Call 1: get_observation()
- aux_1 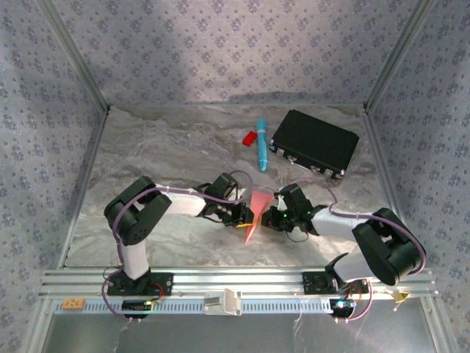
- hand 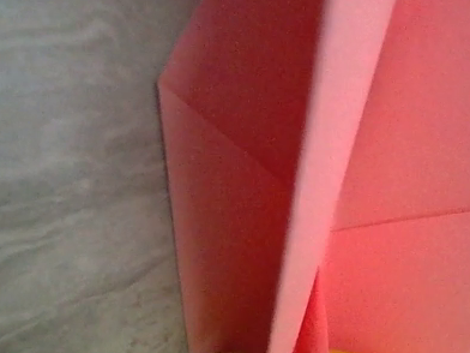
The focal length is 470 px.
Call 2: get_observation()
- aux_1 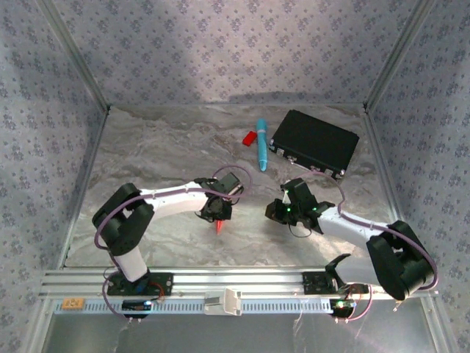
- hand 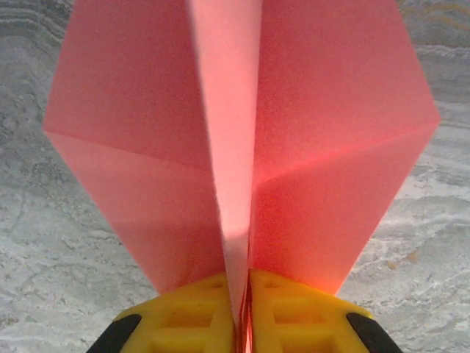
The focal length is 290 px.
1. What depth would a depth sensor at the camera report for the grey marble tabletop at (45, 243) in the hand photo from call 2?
3.8 inches
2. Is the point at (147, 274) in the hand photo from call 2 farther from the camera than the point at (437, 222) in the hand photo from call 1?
Yes
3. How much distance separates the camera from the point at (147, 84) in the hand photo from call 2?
3.3 inches
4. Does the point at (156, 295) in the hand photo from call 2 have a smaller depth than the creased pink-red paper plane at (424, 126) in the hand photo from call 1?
No
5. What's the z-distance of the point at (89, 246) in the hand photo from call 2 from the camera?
3.9 inches
